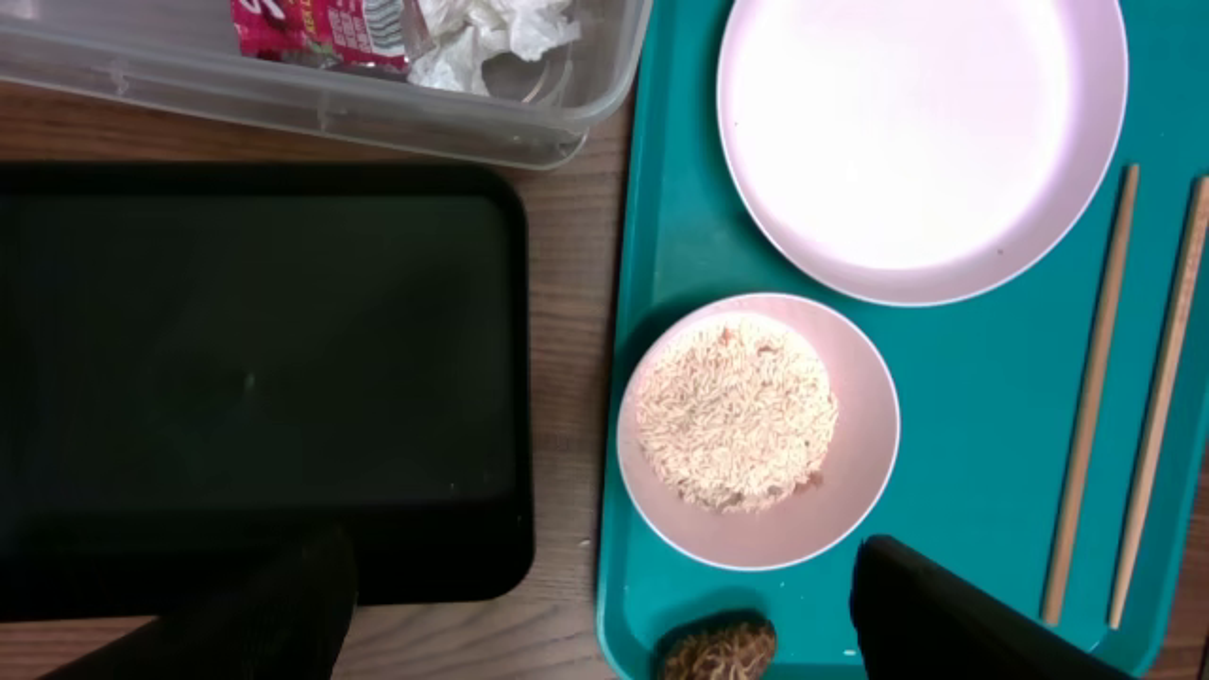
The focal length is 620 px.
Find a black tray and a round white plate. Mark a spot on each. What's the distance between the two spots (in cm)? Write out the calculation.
Black tray: pixel (267, 318), depth ≈ 27.7 cm
Round white plate: pixel (920, 114), depth ≈ 28.4 cm
Gap across the image ≈ 31.5 cm
Depth gap = 28.4 - 27.7 = 0.7 cm
Total distance = √(gap across the image² + depth gap²) = √(31.5² + 0.7²) = 31.5 cm
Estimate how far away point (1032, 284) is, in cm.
30.3
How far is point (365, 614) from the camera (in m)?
0.30
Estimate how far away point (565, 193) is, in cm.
28.3
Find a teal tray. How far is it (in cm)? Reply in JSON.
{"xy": [985, 356], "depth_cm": 30.7}
